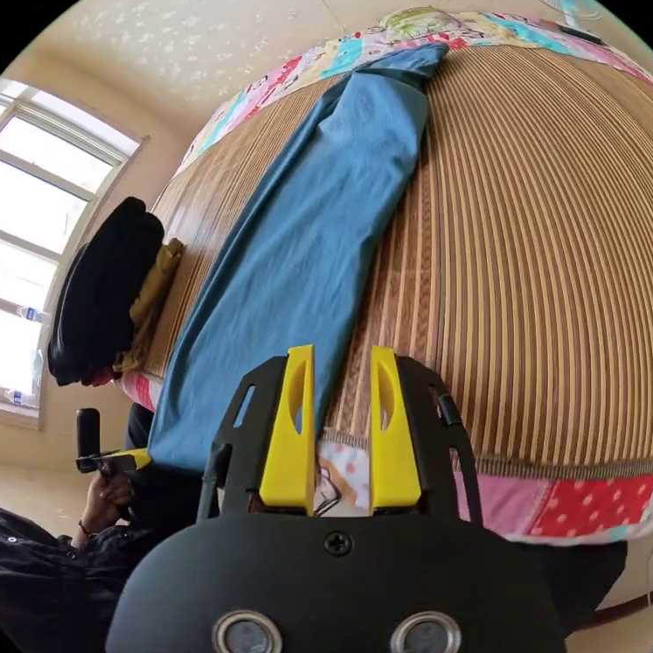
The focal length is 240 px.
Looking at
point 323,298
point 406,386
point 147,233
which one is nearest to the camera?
point 406,386

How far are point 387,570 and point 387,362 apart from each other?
0.080 metres

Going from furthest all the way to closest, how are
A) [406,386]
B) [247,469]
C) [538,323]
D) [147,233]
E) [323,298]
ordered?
1. [147,233]
2. [323,298]
3. [538,323]
4. [406,386]
5. [247,469]

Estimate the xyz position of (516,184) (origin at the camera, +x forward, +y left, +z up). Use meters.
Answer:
(0.164, -0.171, 0.138)

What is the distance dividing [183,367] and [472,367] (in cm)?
34.0

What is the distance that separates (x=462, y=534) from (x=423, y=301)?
0.538 ft

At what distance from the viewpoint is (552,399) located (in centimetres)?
10.8

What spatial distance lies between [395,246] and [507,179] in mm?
132

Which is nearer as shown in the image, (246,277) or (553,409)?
(553,409)

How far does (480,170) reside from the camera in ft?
0.614

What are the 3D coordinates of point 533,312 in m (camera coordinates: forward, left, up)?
(0.132, -0.141, 0.014)

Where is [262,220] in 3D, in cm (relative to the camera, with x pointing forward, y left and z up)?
(33.1, 9.1, 15.2)

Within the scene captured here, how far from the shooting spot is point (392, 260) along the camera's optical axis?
0.208 meters

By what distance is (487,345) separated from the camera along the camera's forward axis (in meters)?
0.143

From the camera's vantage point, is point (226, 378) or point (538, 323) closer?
point (538, 323)

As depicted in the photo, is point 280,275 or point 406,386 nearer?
point 406,386

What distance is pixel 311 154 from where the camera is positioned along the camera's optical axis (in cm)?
33.9

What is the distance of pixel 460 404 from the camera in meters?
0.140

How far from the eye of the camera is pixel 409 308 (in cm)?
18.5

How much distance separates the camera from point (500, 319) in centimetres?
14.3

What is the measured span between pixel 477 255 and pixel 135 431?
0.702 meters

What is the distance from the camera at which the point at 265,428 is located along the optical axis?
75 millimetres

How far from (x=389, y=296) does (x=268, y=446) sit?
0.160 meters
